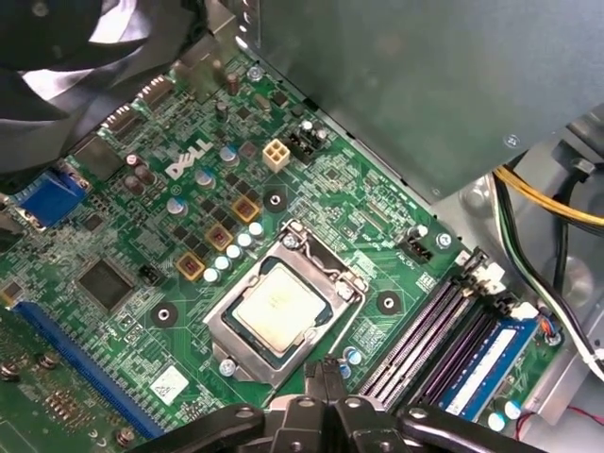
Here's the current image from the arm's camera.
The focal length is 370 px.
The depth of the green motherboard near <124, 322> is 170 mm.
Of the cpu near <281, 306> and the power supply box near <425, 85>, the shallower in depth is the power supply box.
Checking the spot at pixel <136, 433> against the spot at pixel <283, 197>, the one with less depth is the spot at pixel <136, 433>.
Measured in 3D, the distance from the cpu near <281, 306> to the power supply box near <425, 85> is 111 mm.
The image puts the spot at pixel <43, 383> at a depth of 129 mm.
